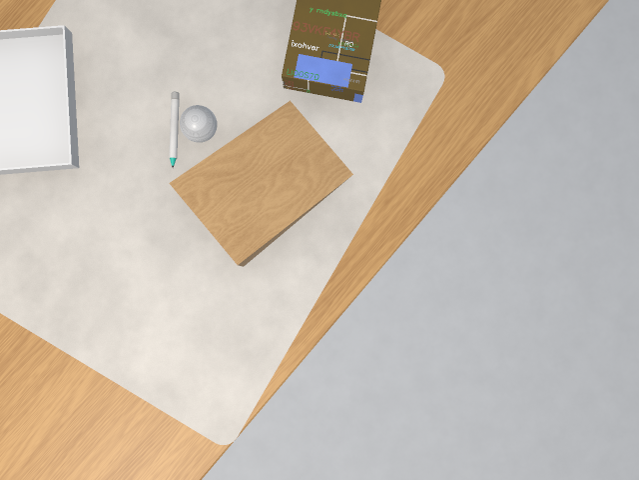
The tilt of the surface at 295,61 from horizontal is 0°.
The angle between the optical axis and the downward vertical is 5°.
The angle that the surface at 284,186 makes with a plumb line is 73°.
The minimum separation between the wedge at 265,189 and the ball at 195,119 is 19 millimeters.
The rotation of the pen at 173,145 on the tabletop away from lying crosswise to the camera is 89°.
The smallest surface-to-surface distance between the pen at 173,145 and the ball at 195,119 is 10 millimeters.
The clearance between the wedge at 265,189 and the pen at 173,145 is 24 millimeters.
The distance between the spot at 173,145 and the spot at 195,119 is 48 millimeters.
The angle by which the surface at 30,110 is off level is 0°.
